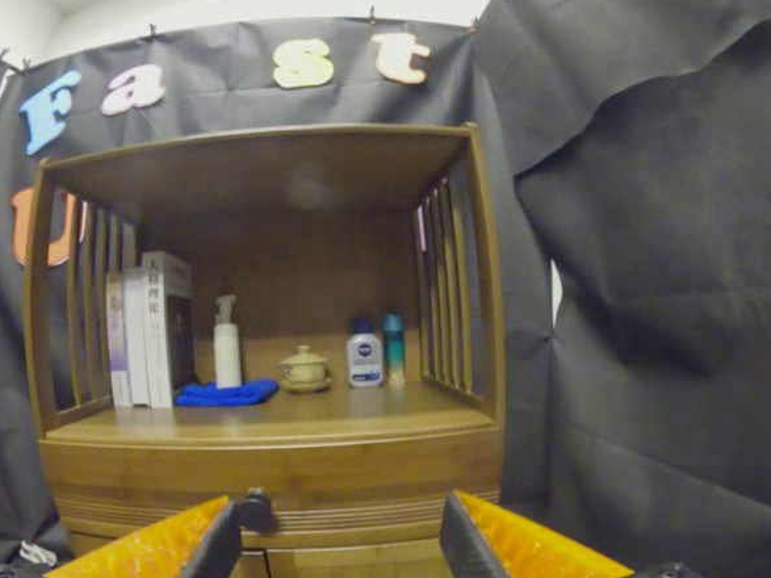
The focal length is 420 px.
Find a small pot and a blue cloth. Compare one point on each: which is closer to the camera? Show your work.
Small pot: at (308, 365), depth ~ 68.9 cm
Blue cloth: at (202, 396), depth ~ 61.3 cm
Compare the depths: 61.3 < 68.9
Closer to the camera: blue cloth
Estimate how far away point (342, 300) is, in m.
0.764
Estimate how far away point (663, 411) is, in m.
0.624
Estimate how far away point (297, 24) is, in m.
1.091
